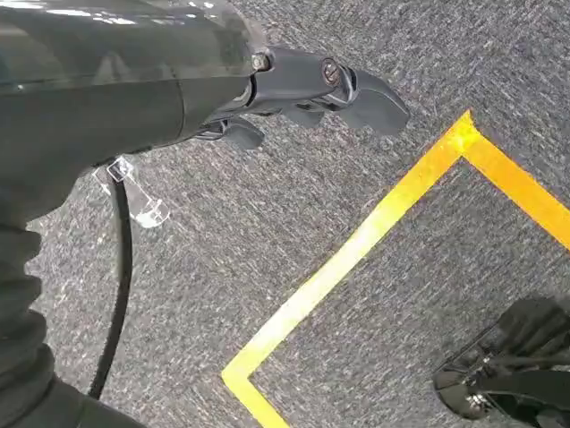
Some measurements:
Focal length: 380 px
Q: I want the one farther from the camera, the spot at pixel (505, 304) or the spot at pixel (237, 251). Reply in plain English.
A: The spot at pixel (237, 251), I'd say.
Q: What's the range from the camera to the spot at pixel (522, 229)? Reply in plain English.
A: That's 0.414 metres.
Q: The spot at pixel (478, 160) — depth? Reply in plain English.
A: Maybe 0.432 metres.
